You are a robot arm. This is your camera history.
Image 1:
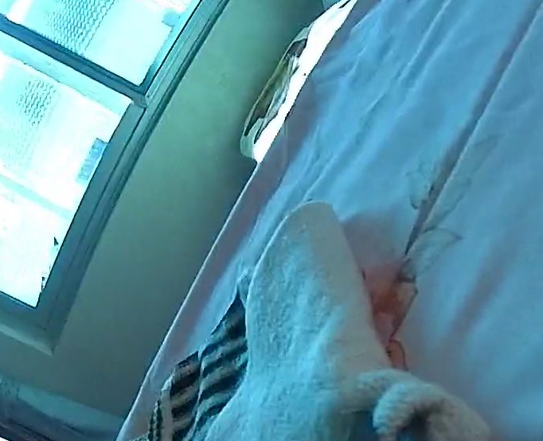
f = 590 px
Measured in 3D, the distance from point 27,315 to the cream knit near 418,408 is 2.095 m.
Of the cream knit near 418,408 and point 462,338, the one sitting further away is point 462,338.
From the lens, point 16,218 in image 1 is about 2.012 m away.
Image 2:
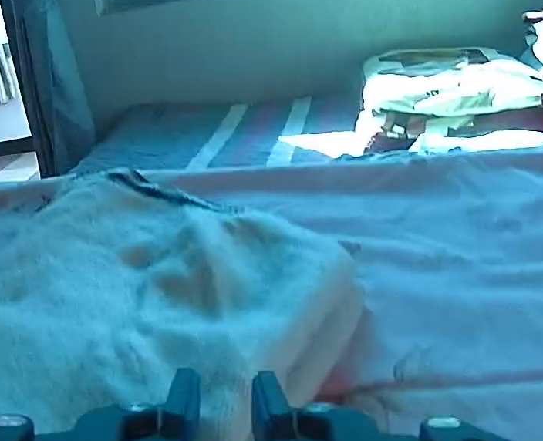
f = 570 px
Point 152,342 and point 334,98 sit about 1.704 m from each other.
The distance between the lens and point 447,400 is 0.244 m.
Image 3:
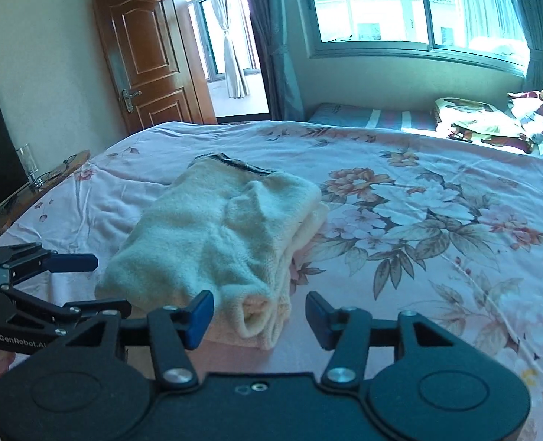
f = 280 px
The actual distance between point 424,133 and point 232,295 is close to 1.460 m.
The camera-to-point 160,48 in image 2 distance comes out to 1.928 m.
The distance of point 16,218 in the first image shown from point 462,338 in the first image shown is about 2.097 m.
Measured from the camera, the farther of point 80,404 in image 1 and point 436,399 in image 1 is point 80,404 in image 1.
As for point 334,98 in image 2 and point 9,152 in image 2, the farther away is point 9,152 in image 2.
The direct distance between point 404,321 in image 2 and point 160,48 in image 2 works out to 1.815 m.
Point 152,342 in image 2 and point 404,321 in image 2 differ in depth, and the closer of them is point 152,342 in image 2.
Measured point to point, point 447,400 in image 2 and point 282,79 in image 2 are 1.770 m apart.
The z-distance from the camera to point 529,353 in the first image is 0.133 m.
